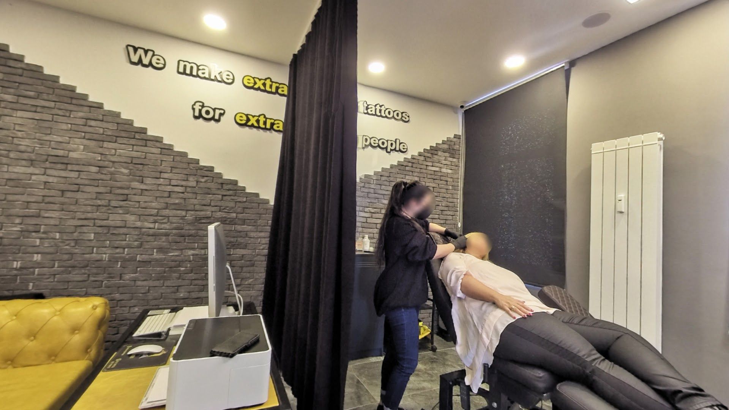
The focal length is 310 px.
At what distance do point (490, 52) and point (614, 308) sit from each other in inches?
99.5

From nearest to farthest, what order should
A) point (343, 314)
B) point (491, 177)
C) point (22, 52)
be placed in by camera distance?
1. point (343, 314)
2. point (22, 52)
3. point (491, 177)

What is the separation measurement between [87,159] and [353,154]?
2601 mm

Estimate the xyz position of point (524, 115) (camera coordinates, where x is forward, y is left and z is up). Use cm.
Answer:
(356, -186, 103)

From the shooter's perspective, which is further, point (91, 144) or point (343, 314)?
point (91, 144)

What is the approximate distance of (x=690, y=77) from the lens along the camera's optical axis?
7.59 ft

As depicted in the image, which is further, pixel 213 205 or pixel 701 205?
pixel 213 205

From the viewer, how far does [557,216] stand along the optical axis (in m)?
3.14

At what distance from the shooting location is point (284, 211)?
2602mm

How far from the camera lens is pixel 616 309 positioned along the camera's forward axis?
247 cm

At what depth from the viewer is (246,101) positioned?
325 centimetres

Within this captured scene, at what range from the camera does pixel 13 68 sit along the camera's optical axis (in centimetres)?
250

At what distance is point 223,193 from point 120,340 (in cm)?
179

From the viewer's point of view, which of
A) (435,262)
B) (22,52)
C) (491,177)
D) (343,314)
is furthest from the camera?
(491,177)

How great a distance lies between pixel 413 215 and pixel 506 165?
2.25 m

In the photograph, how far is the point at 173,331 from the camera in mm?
1695

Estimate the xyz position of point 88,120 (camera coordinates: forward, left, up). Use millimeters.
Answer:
(2689, 2417, 736)

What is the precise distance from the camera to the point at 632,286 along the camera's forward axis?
240 centimetres

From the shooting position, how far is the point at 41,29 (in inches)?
102

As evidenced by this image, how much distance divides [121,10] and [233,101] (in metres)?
1.09

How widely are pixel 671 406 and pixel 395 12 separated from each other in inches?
114

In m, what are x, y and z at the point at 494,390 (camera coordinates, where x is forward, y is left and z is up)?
(1.66, -0.70, -1.00)

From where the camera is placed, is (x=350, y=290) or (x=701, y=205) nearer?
(x=350, y=290)
